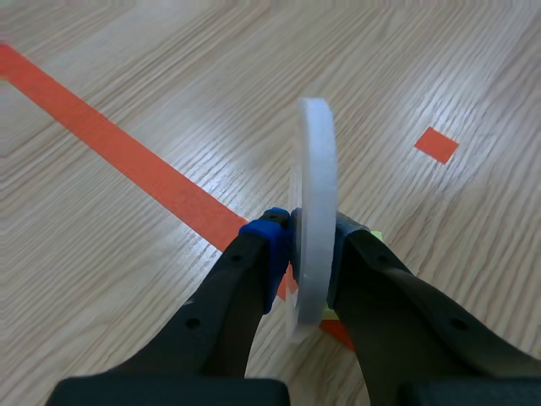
Query: Before I do anything, I need to know how wide the small orange square seen at <433, 143> is. Use centimetres.
Result: 1.9
